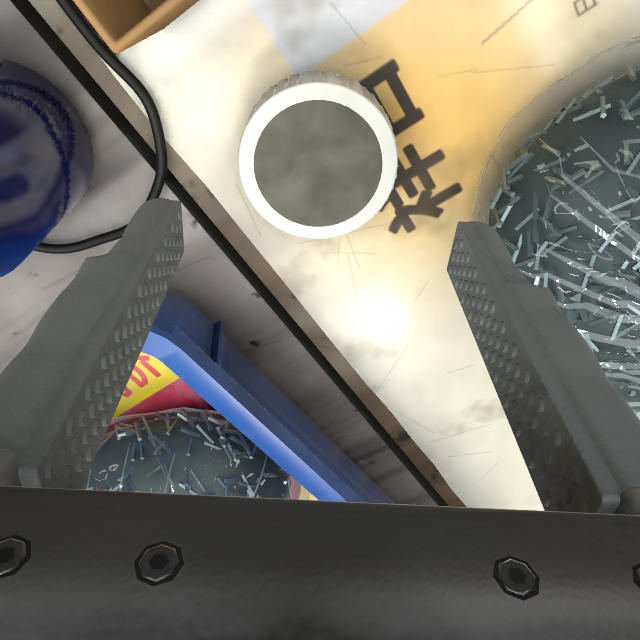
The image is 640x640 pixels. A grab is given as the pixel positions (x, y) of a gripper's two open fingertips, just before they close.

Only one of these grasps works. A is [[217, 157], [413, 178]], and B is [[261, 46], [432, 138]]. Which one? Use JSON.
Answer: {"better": "A", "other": "slips"}

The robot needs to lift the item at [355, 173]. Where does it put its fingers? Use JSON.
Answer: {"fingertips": [[216, 154], [419, 152]]}

